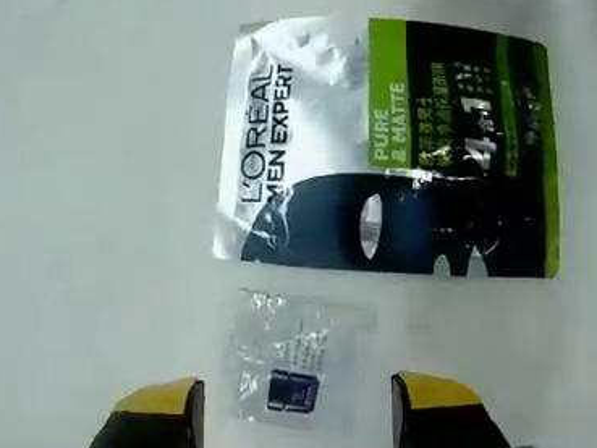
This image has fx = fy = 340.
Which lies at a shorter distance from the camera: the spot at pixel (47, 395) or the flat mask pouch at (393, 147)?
The flat mask pouch at (393, 147)

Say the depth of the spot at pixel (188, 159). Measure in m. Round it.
0.15 meters

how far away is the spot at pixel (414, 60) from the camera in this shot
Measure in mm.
135 millimeters

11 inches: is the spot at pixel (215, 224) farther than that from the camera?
No

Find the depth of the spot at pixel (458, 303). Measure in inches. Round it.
5 inches

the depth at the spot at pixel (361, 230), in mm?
137 millimeters

